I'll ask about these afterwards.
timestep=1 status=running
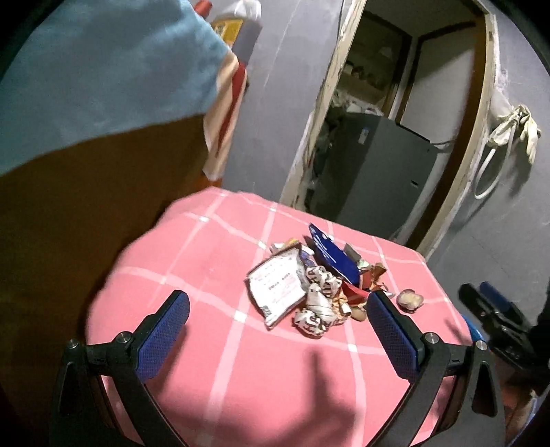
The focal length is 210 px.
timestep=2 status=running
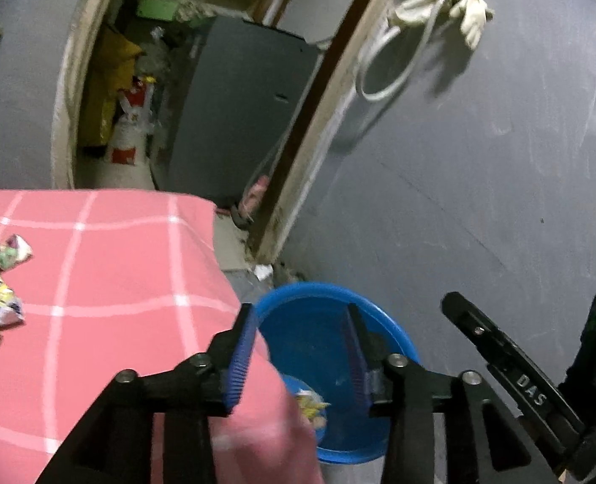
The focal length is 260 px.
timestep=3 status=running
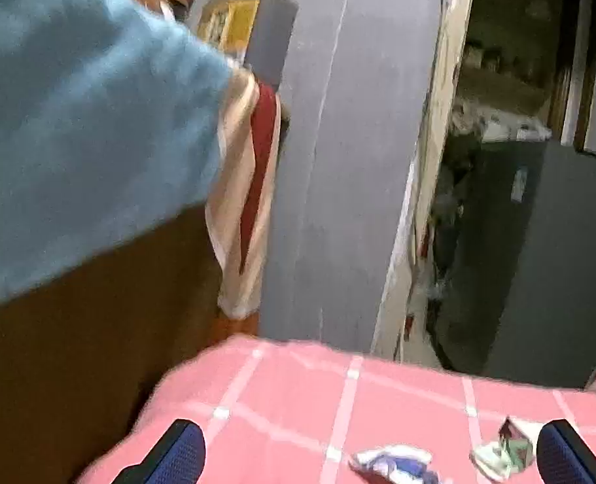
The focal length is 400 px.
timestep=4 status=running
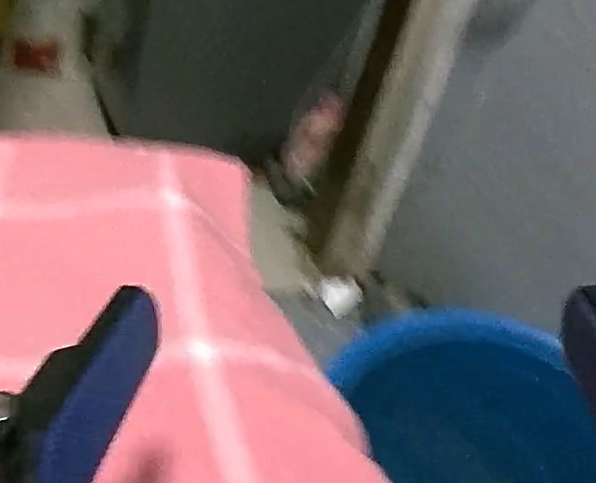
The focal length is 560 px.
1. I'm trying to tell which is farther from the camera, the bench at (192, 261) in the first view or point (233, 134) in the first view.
point (233, 134) in the first view
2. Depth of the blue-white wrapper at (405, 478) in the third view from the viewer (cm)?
approx. 18.4 centimeters
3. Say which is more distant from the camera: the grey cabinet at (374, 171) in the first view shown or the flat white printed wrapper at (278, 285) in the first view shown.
the grey cabinet
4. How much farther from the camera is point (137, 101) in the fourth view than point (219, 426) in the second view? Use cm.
92.8 centimeters
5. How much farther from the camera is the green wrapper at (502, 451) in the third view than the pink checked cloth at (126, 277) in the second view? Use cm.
6.7 centimeters
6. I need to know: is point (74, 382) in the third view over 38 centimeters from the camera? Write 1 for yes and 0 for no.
0
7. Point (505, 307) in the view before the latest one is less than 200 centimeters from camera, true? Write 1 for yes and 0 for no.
1
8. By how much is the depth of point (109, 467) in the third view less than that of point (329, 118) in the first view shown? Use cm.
120.3 centimeters
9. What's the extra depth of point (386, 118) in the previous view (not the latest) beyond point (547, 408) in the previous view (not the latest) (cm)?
approx. 30.4 centimeters
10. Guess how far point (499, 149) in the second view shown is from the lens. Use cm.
approx. 44.6 centimeters
